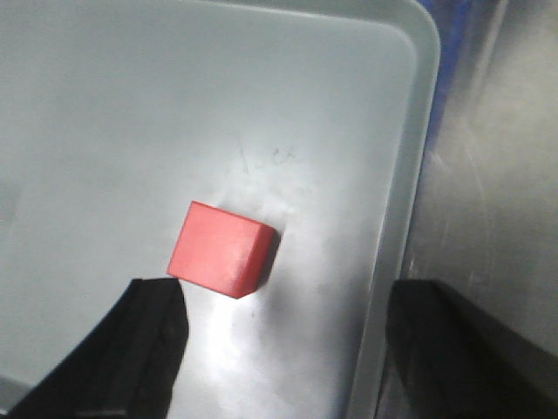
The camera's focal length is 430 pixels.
### If I'm looking through this camera, how far away is the spot at pixel (x=136, y=177)? Round it.
~25 cm

### Looking at this photo, what's the depth of the spot at pixel (x=349, y=188)? Round it.
~23 cm

### Along the viewing direction, how far away is the spot at pixel (x=243, y=237)? Round it.
~19 cm

### Estimate the true distance between the spot at pixel (x=519, y=24) and the spot at pixel (x=349, y=188). Round it.
~13 cm

### Depth of the spot at pixel (x=366, y=267) from the viewer? Round it.
~22 cm

### From where this photo was taken, how far away is the spot at pixel (x=519, y=24)? Round it.
~23 cm

### Distance of the spot at pixel (x=42, y=272) from the lens? Round it.
~25 cm

### Estimate the distance from the camera to the spot at pixel (x=260, y=373). Round it.
~22 cm

